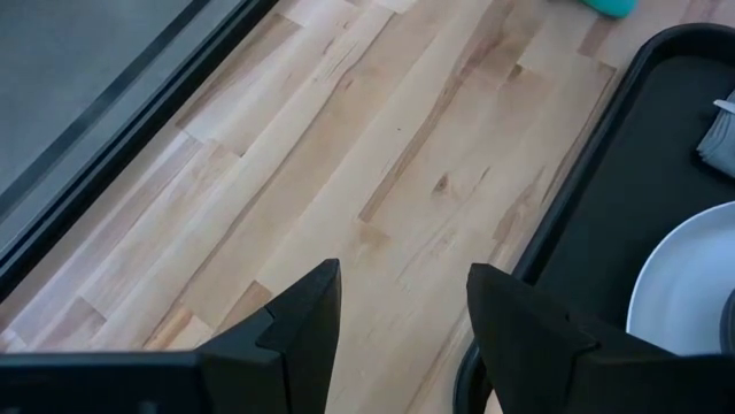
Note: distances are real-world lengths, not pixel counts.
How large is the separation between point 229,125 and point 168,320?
206 mm

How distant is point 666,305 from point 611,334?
315 millimetres

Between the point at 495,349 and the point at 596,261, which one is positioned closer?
the point at 495,349

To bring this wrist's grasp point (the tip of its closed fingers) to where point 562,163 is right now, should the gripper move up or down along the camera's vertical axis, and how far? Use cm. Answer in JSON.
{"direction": "up", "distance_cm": 6.5}

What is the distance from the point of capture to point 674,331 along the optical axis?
0.294m

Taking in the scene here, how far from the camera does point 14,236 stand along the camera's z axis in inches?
15.02

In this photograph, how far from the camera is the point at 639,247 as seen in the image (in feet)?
1.071

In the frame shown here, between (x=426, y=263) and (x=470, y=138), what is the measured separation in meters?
0.137

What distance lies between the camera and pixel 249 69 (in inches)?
16.85

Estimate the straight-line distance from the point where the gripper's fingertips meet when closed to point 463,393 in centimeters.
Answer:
22.2

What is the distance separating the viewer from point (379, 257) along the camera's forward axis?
0.343 meters

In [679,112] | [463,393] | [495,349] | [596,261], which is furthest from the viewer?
[679,112]

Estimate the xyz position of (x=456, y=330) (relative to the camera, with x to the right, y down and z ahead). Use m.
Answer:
(0.073, 0.102, 0.316)

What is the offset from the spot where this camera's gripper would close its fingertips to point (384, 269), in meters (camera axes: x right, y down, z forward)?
(0.002, 0.034, 0.229)

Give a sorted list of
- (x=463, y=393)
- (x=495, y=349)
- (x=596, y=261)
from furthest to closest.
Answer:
1. (x=596, y=261)
2. (x=463, y=393)
3. (x=495, y=349)

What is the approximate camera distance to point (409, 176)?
36.8cm

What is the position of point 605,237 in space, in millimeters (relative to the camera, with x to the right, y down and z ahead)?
(212, 24, 332)

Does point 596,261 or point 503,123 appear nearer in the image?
point 596,261

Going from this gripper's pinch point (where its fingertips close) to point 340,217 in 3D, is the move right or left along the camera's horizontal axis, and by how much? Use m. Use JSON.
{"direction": "left", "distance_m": 0.039}

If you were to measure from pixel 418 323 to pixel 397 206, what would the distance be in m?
0.109

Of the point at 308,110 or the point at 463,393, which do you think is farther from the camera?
the point at 308,110

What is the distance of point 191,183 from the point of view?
0.385 metres

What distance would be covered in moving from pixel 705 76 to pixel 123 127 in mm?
623

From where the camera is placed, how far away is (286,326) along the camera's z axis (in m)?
0.066

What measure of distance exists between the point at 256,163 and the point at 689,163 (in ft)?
1.386

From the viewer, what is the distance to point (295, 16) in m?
0.449

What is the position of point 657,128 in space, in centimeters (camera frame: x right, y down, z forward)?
(28.4, -8.2, 36.3)
